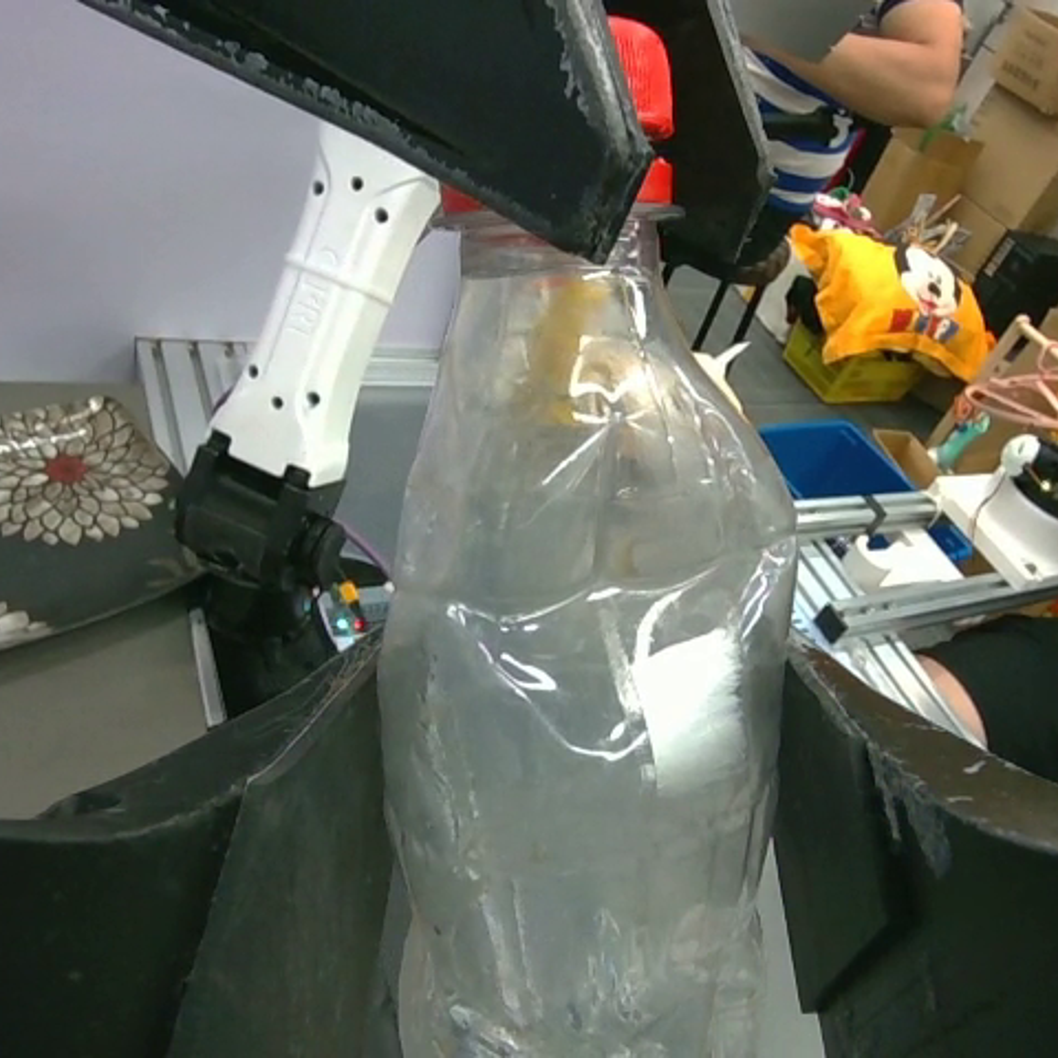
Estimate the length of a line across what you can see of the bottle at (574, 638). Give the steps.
Real size ≈ 5.2 cm
Endpoints: (387, 624), (785, 655)
Size in pixels = √((785 - 387)² + (655 - 624)²) = 399 px
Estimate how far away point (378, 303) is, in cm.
45.6
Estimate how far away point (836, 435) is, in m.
1.745
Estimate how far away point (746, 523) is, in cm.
10.9
